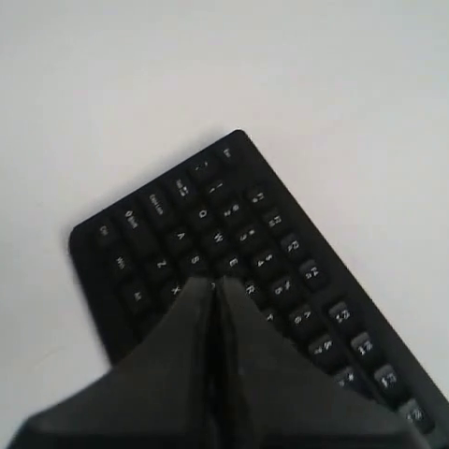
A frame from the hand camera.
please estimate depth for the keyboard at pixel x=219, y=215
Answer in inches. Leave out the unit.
11.6
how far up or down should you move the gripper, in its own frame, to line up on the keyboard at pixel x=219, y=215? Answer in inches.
down 1.4
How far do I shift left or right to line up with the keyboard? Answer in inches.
right 0.3
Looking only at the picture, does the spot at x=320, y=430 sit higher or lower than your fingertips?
lower
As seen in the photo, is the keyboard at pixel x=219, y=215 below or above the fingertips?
above
